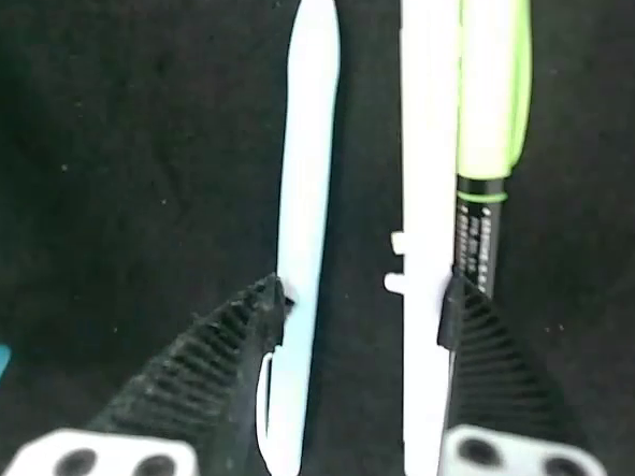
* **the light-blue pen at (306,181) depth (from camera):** 5 inches.
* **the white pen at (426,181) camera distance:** 5 inches.
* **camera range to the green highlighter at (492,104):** 5 inches.
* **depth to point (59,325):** 6 inches.
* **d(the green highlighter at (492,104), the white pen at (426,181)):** 1 inch.
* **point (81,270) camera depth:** 6 inches.
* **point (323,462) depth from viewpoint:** 7 inches.
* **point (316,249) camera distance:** 5 inches.
